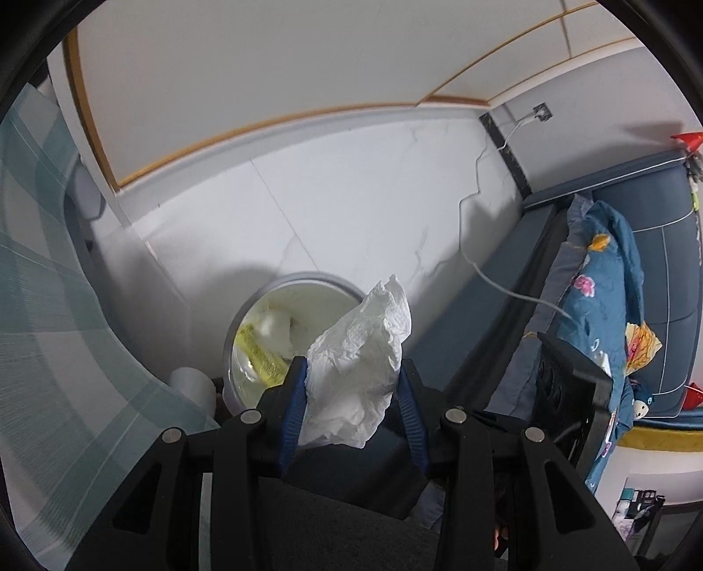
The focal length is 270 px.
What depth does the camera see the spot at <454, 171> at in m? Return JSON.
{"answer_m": 0.847}
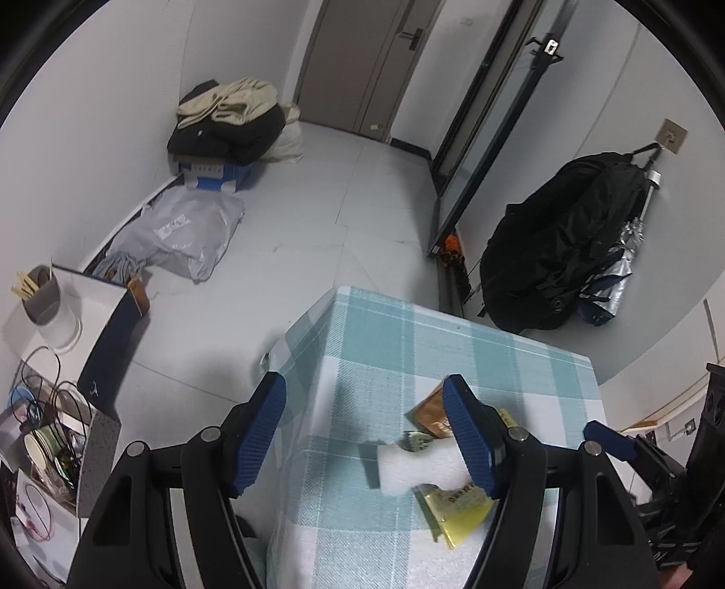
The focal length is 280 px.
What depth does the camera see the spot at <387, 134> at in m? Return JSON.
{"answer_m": 1.895}
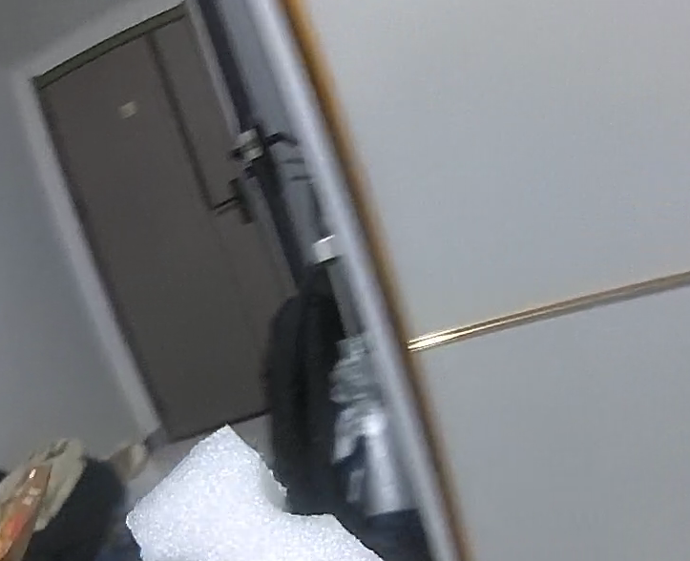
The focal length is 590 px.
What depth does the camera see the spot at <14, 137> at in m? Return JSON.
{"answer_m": 2.322}
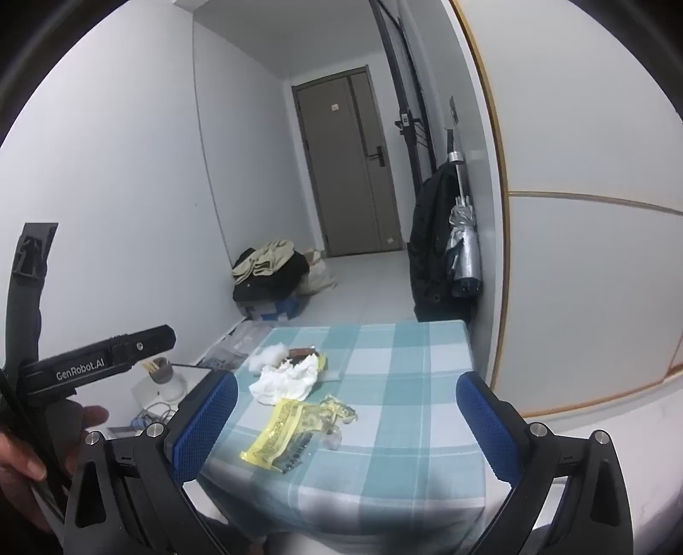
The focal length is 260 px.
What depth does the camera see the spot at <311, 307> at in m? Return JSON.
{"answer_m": 1.714}
